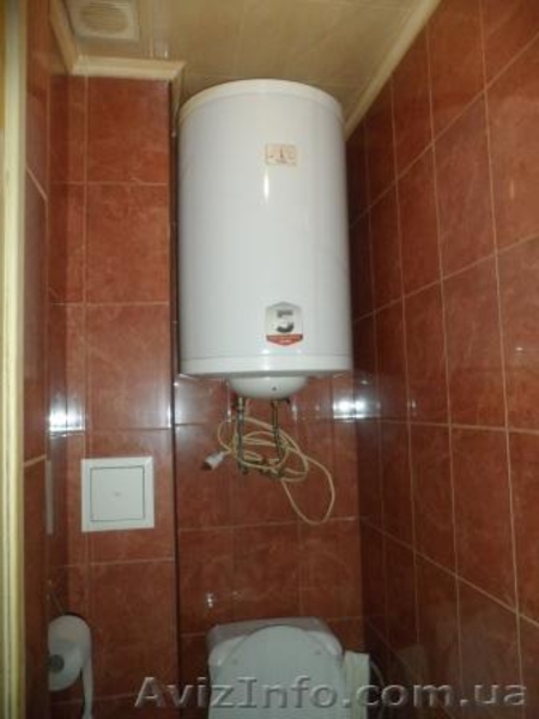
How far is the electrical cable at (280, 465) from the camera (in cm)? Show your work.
Endpoints: (218, 428), (336, 495)
True span ≈ 39.0 cm
Span in pixels = √((336 - 218)² + (495 - 428)²) = 136 px
Focal length ≈ 540 px
Depth = focal length × true span / span in pixels = 540 × 39.0 / 136 = 154.9 cm
